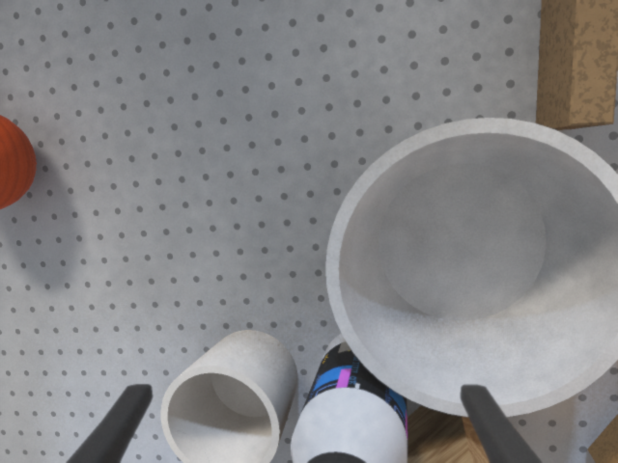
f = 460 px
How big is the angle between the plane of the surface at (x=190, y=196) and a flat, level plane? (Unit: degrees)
0
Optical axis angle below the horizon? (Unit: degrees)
75
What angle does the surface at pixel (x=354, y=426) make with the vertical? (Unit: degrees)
24
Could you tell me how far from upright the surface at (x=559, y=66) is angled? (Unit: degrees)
0
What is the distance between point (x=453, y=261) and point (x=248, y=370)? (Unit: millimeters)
109
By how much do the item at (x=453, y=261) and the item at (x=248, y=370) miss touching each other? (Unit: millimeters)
48
